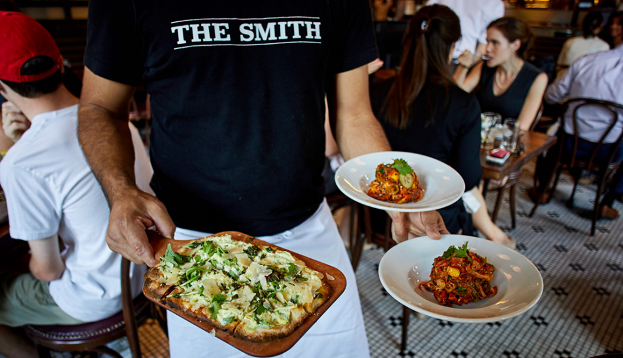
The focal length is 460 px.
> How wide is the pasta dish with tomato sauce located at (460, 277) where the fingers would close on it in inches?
4.7 inches
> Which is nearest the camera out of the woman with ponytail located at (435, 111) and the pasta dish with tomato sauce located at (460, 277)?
the pasta dish with tomato sauce
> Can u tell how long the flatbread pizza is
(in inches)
11.3 inches
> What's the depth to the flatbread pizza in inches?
28.8 inches
